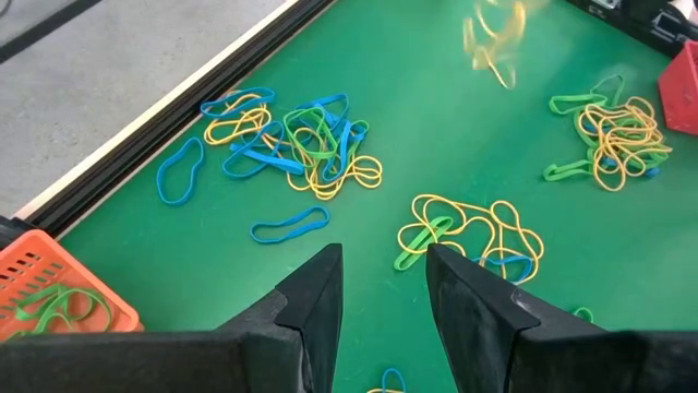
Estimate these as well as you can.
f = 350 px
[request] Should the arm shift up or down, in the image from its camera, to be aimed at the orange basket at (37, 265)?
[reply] Down
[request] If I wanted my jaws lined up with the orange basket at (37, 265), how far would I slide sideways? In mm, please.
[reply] Left 259 millimeters
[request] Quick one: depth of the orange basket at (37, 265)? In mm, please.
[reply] 276 millimeters
